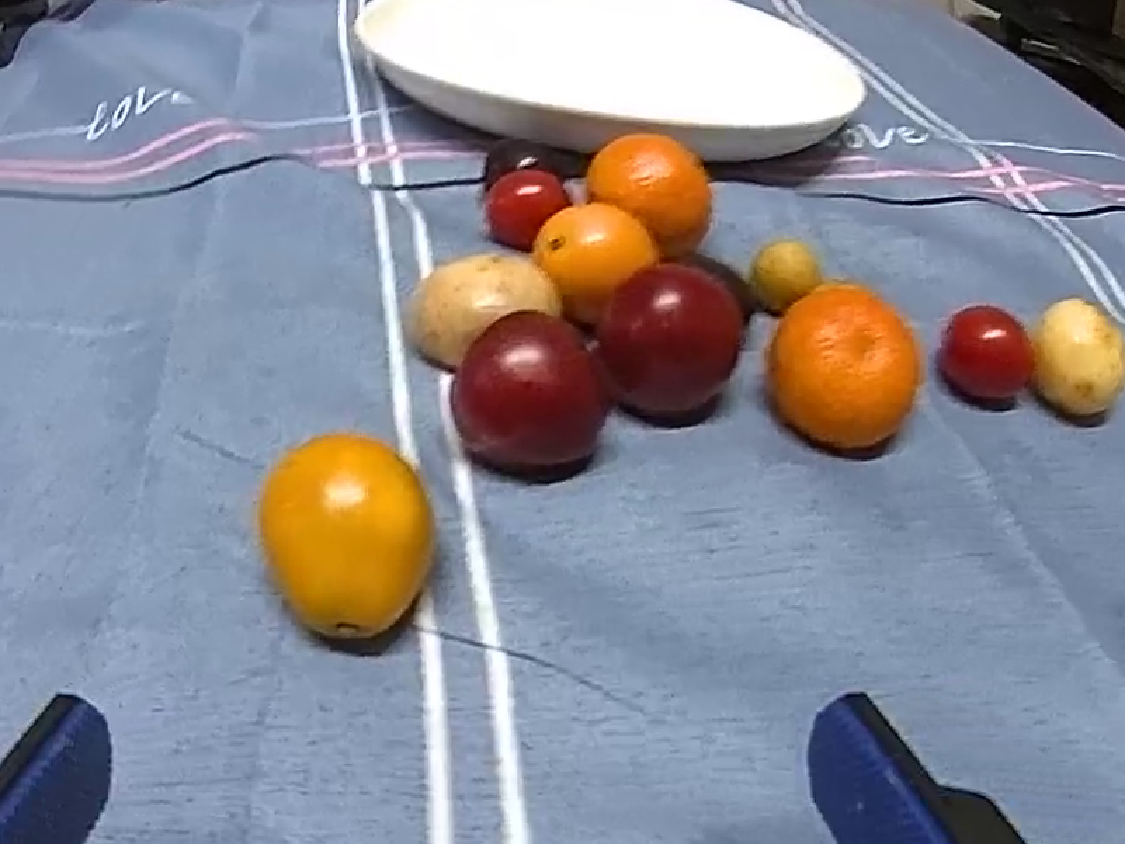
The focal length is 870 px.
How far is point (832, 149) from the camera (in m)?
0.365
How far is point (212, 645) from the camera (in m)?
0.175
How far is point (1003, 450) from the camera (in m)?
0.225
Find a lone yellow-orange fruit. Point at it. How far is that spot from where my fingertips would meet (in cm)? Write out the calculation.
Where the fingertips would meet: at (454, 678), depth ~ 13.1 cm
Lone yellow-orange fruit: at (346, 535), depth ~ 16.5 cm
Forward = object depth - fingertip depth = 16.5 - 13.1 = 3.4 cm
Right of the fingertips ~ -2.1 cm
Down from the fingertips ~ -1.9 cm
Distance = sqrt(forward**2 + right**2 + down**2) = sqrt(3.4**2 + (-2.1)**2 + (-1.9)**2) = 4.4 cm
